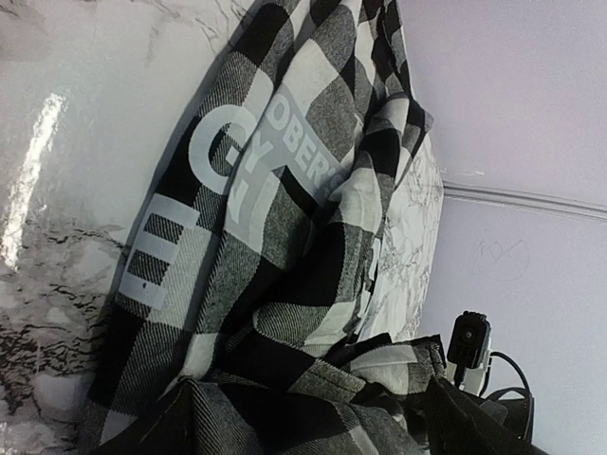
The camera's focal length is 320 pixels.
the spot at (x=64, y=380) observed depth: 7.8 cm
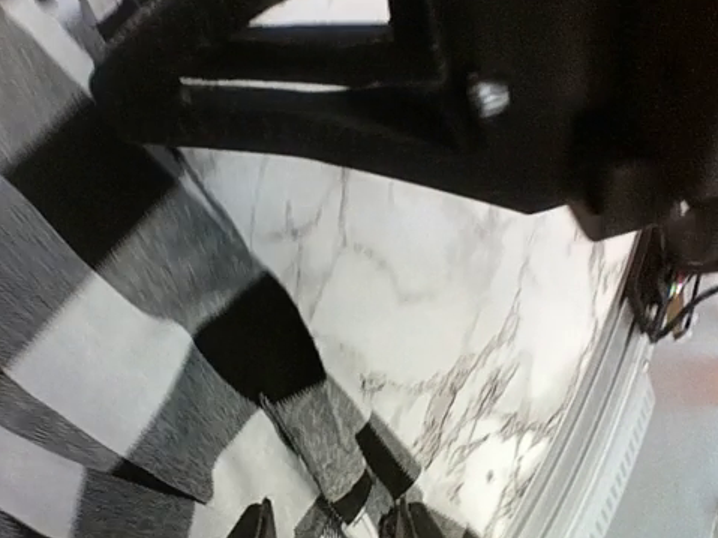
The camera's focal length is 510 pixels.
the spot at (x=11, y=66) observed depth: 11.0 cm
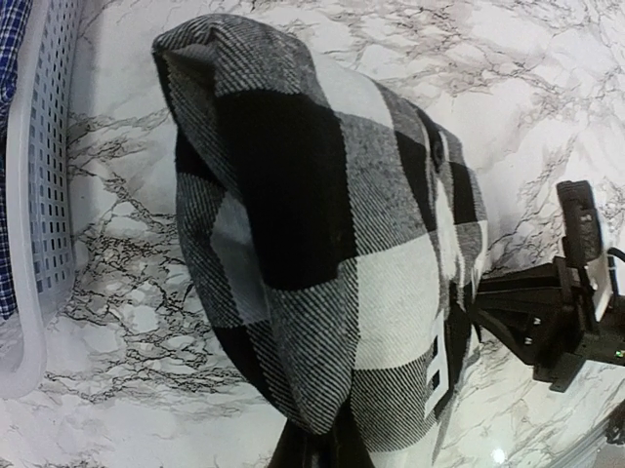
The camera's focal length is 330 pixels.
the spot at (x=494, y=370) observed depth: 27.2 cm
